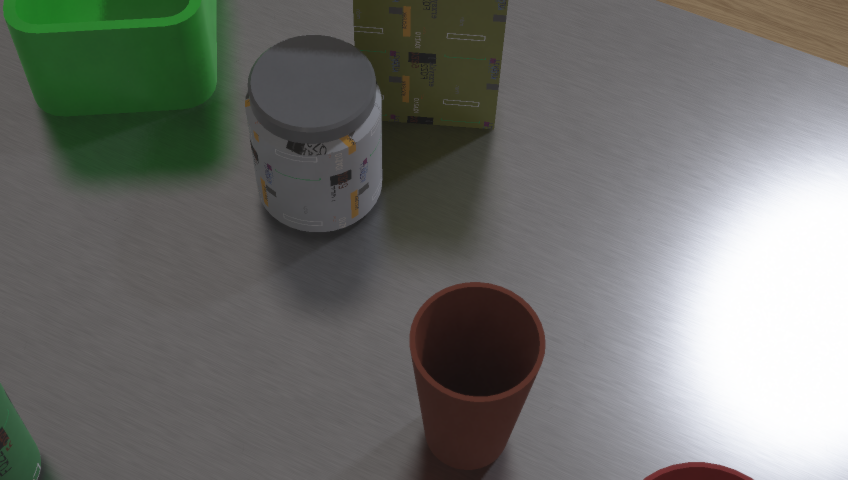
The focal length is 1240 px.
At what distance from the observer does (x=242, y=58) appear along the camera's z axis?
2.961 ft

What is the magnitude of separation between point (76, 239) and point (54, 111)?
0.355 ft

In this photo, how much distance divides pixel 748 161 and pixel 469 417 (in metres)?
0.33

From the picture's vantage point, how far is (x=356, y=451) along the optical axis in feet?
2.41

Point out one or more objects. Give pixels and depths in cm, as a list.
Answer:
- cup (476, 361): 72.3 cm

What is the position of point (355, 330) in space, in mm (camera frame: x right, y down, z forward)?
(-43, 57, 780)

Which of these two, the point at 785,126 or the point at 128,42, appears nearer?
the point at 128,42

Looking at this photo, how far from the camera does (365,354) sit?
771 millimetres

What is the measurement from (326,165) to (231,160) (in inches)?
4.81

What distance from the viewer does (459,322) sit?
2.269 feet

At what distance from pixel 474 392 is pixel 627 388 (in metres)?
0.10

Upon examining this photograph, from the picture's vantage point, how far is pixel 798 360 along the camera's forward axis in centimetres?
77.5

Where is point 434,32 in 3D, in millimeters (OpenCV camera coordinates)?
(7, -133, 793)

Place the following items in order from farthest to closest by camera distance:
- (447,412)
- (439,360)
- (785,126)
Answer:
(785,126)
(439,360)
(447,412)

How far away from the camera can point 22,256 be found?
2.640 feet

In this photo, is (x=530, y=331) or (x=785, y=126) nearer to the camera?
(x=530, y=331)

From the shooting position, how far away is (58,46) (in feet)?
2.66

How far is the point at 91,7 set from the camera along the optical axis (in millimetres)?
923
